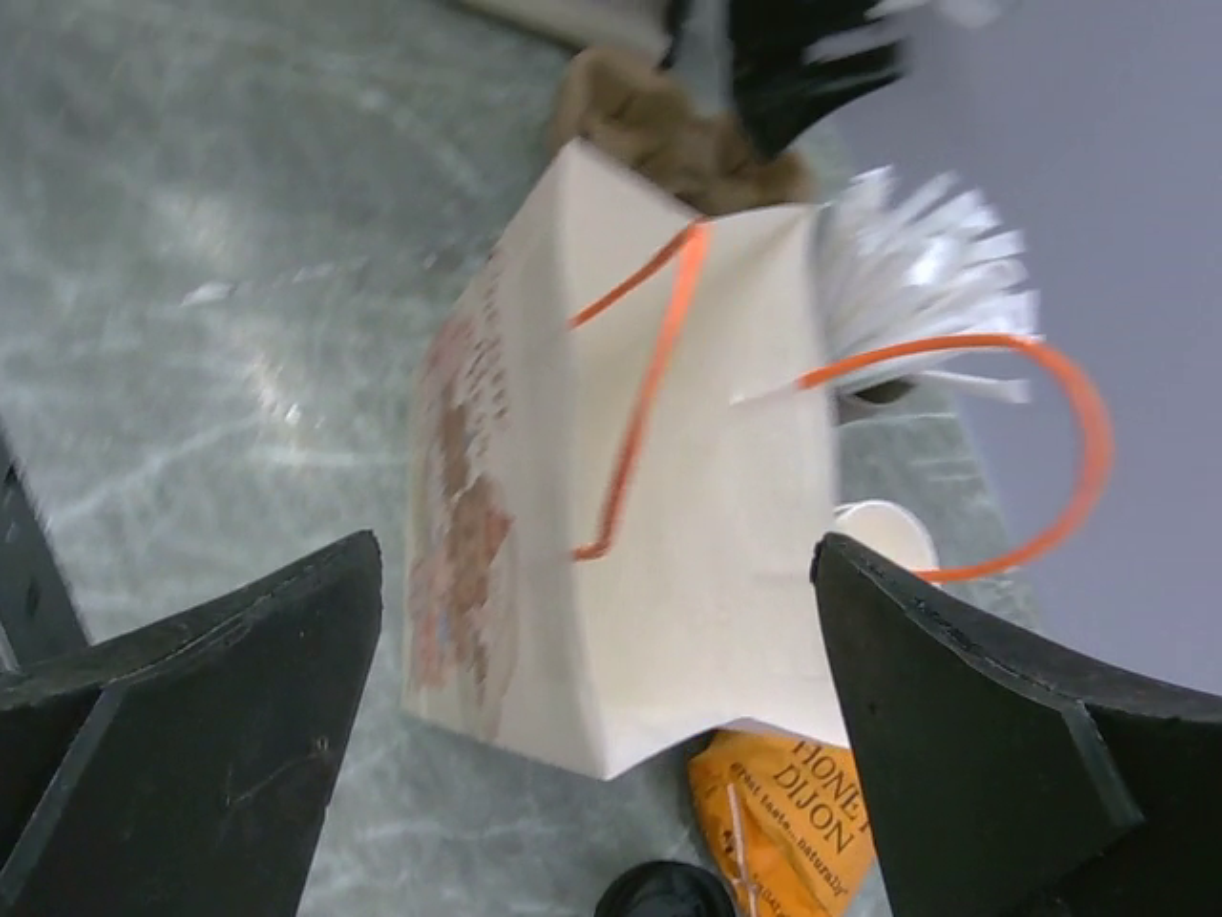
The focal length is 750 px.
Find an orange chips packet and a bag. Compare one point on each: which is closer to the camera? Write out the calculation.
Orange chips packet: at (783, 816), depth ~ 52.3 cm
Bag: at (566, 621), depth ~ 23.8 cm
Compare the depths: 23.8 < 52.3
Closer to the camera: bag
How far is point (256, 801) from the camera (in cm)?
9.9
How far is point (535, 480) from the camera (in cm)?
26.6
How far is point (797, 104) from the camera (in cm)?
44.4
